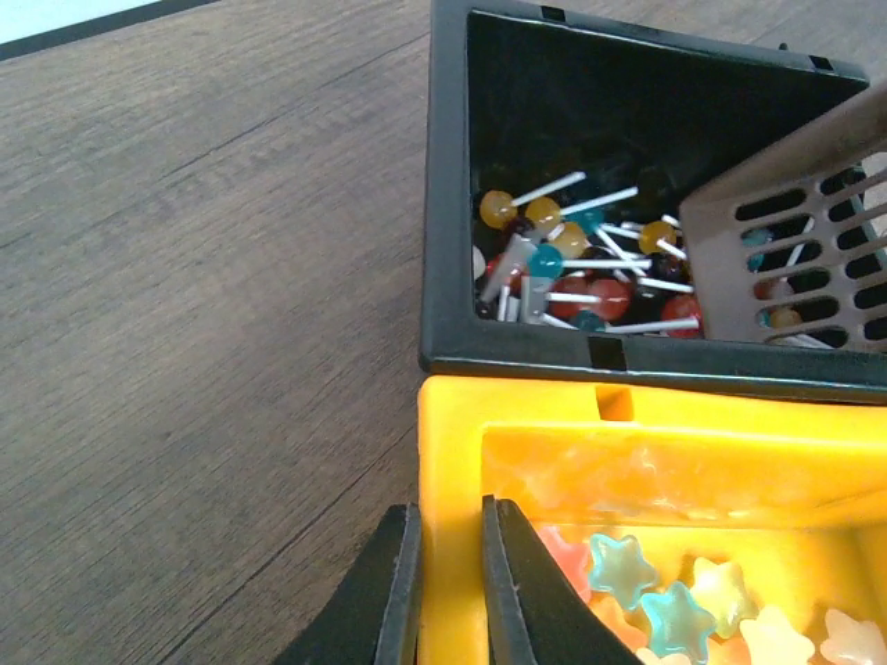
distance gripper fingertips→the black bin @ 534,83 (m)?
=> 0.138 m
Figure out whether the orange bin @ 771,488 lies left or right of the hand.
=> right
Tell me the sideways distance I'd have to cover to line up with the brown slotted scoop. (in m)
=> 0.108 m right
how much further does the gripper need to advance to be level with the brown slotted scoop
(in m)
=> 0.099 m
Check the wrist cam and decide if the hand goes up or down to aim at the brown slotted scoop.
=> up
